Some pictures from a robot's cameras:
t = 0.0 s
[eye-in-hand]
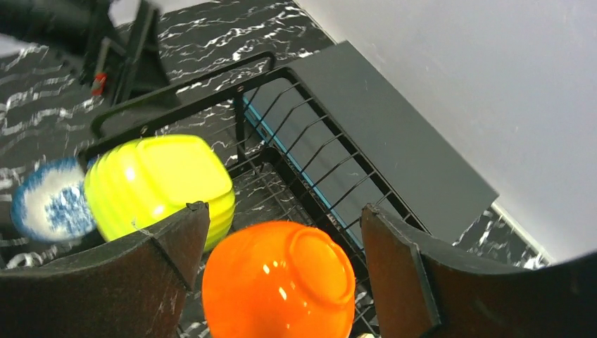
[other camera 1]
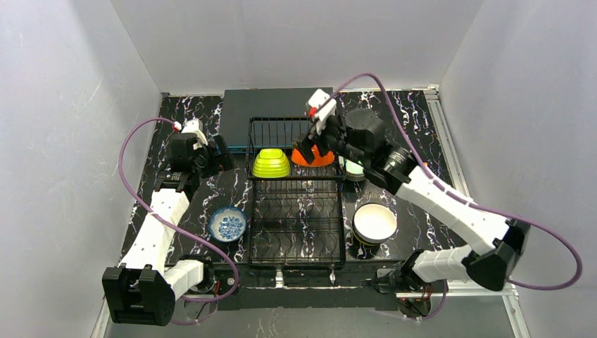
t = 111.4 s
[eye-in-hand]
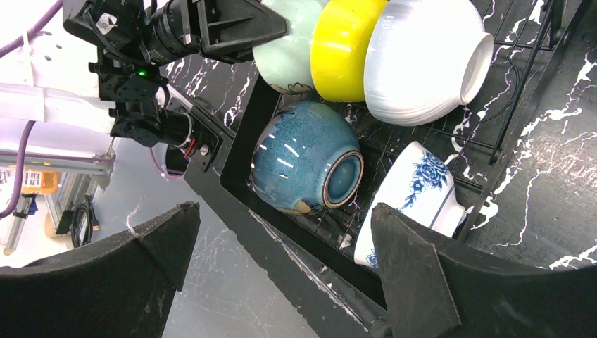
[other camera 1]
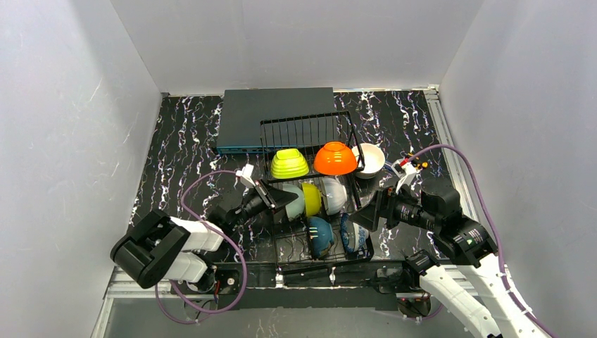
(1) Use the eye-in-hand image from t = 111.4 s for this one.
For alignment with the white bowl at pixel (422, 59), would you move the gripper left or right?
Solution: The white bowl at pixel (422, 59) lies to the gripper's right.
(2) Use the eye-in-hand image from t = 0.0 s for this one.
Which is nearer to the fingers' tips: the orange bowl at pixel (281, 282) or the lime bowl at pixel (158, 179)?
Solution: Measured against the orange bowl at pixel (281, 282) and the lime bowl at pixel (158, 179), the gripper tips sit closer to the orange bowl.
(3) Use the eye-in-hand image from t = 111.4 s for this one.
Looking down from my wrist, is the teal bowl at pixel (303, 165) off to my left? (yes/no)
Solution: no
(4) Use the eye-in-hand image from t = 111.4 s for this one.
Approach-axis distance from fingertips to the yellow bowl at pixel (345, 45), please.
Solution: The yellow bowl at pixel (345, 45) lies ahead of the gripper tips, along the gripper axis, by 17.3 centimeters.
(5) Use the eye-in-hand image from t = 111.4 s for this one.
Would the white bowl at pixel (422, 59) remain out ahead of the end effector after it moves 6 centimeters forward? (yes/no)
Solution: yes
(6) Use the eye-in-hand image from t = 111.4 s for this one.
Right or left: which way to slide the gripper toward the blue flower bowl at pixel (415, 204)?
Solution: With respect to the fingers, the blue flower bowl at pixel (415, 204) is located on the right.
